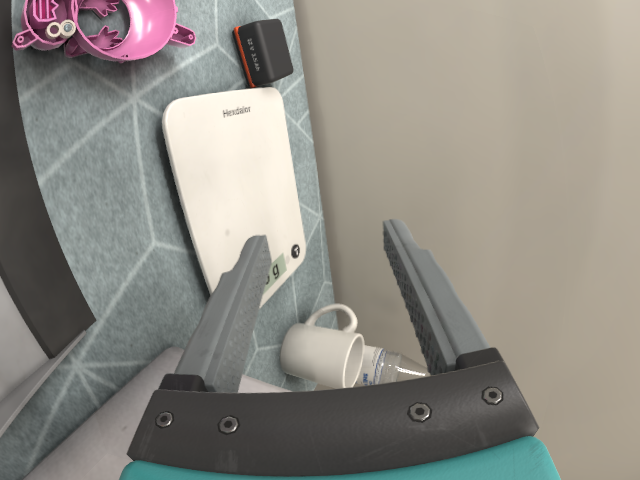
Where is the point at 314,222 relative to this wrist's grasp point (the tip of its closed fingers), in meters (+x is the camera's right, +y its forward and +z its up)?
(-0.011, 0.302, 0.027)

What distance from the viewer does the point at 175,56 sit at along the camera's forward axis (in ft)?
0.69

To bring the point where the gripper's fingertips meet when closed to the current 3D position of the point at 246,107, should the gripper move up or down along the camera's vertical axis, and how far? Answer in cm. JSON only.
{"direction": "up", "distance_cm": 12.7}

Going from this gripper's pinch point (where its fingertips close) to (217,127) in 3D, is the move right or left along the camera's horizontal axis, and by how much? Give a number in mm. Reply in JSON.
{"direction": "left", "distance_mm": 91}

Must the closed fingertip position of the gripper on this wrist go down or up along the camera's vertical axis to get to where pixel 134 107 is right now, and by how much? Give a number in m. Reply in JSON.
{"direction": "up", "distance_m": 0.098}

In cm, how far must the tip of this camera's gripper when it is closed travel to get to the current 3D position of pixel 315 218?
30.6

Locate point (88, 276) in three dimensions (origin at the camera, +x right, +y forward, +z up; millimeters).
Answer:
(-154, 170, -24)

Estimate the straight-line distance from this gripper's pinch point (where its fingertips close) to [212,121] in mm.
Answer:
155

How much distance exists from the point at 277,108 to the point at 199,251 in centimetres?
18.2

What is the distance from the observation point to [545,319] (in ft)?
1.39

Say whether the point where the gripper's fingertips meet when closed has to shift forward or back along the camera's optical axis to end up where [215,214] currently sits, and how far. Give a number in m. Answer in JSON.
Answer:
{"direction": "forward", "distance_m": 0.090}

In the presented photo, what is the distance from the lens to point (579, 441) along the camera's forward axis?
1.603ft

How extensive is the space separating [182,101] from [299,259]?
24.4 cm

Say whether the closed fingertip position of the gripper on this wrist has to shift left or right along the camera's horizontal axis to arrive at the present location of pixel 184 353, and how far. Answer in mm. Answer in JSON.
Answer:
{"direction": "left", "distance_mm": 45}

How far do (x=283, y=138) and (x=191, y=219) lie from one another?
159 millimetres

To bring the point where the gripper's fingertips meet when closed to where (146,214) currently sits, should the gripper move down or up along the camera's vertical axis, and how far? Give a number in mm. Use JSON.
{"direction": "up", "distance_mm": 20}

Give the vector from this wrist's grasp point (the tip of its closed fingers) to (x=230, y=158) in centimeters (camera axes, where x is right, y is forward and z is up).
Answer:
(-8.3, 10.0, 7.4)

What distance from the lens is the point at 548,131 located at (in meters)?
0.32

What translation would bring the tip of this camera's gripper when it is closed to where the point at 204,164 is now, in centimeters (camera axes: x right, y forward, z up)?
(-9.7, 7.2, 6.2)

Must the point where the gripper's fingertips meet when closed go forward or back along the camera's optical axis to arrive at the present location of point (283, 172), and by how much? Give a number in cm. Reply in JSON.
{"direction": "forward", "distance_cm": 18.1}
